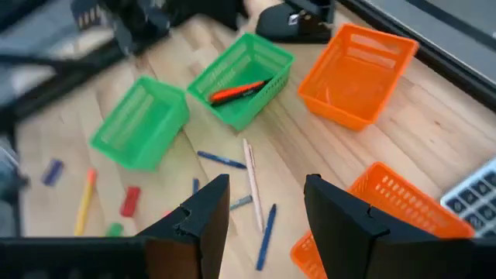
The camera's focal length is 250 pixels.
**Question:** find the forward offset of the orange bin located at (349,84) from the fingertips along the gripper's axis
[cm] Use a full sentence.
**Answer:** Measured along the approach axis, the fingertips are short of the orange bin located at (349,84) by 32.3 cm.

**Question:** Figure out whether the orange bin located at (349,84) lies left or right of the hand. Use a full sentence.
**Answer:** To reach the orange bin located at (349,84), the hand has to go right.

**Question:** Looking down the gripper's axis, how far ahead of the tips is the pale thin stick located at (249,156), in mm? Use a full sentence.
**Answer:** The forward distance from the fingertips along the tool axis to the pale thin stick located at (249,156) is 268 mm.

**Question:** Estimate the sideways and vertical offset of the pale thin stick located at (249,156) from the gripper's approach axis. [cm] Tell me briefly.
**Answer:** Go 0.7 cm to the left and 10.5 cm down.

